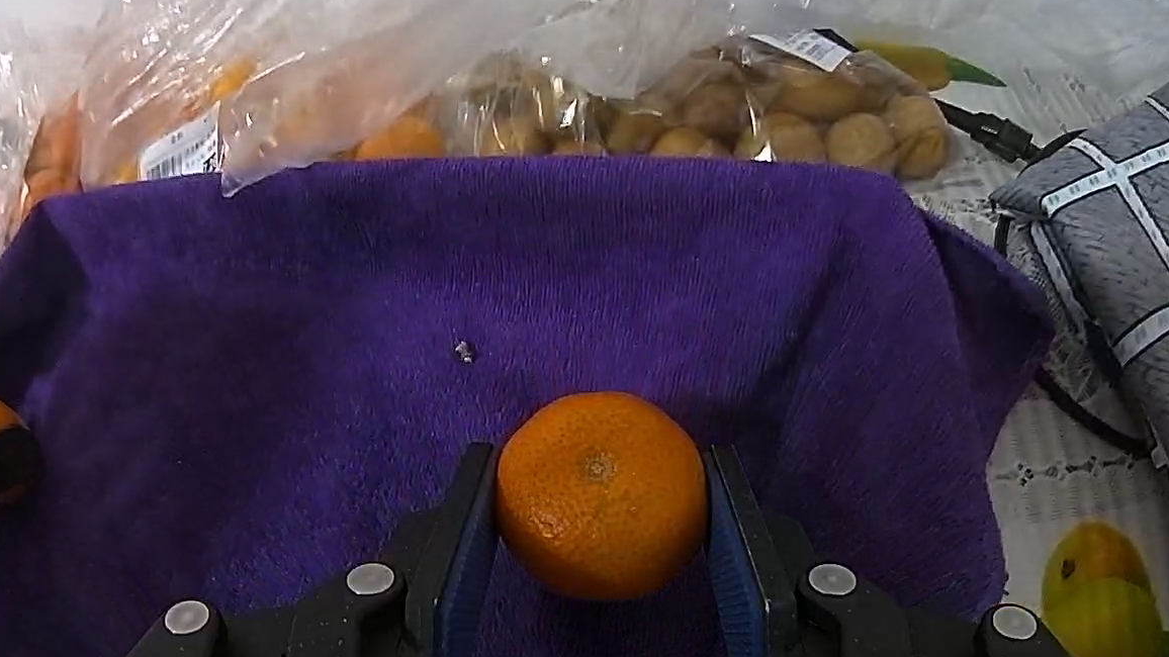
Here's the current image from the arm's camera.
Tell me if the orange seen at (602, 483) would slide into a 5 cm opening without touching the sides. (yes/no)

yes

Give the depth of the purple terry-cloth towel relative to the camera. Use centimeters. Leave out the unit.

16.2

